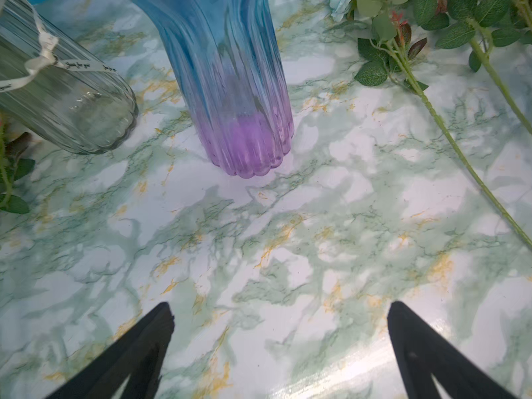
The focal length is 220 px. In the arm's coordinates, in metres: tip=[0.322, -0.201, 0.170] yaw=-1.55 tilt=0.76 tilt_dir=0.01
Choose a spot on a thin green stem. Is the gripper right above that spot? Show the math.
Thin green stem: pixel (481, 54)
Going straight down, the gripper lands at: (274, 280)
Offset right in the picture ≈ 0.261 m
Offset up in the picture ≈ 0.253 m
Picture right, in the arm's axes = (cos(yaw), sin(yaw)) = (cos(-1.55), sin(-1.55)) = (0.021, -1.000)
Picture up, in the arm's axes = (-sin(yaw), cos(yaw)) = (1.000, 0.021)
Move = offset right · picture right + offset up · picture up = 0.261 · (0.021, -1.000) + 0.253 · (1.000, 0.021) = (0.258, -0.256) m
New position = tip + move = (0.322, -0.201) + (0.258, -0.256) = (0.580, -0.457) m
Distance to move = √(0.258² + (-0.256)²) = 0.363 m
Lined up (within 0.02 m)? 0.363 ≥ 0.02, so no
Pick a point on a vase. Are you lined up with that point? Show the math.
Vase: pixel (228, 27)
Going straight down, the gripper lands at: (274, 280)
Offset right in the picture ≈ -0.035 m
Offset up in the picture ≈ 0.179 m
Picture right, in the arm's axes = (cos(yaw), sin(yaw)) = (cos(-1.55), sin(-1.55)) = (0.021, -1.000)
Picture up, in the arm's axes = (-sin(yaw), cos(yaw)) = (1.000, 0.021)
Move = offset right · picture right + offset up · picture up = -0.035 · (0.021, -1.000) + 0.179 · (1.000, 0.021) = (0.178, 0.039) m
New position = tip + move = (0.322, -0.201) + (0.178, 0.039) = (0.500, -0.162) m
Distance to move = √(0.178² + 0.039²) = 0.182 m
Lined up (within 0.02 m)? 0.182 ≥ 0.02, so no
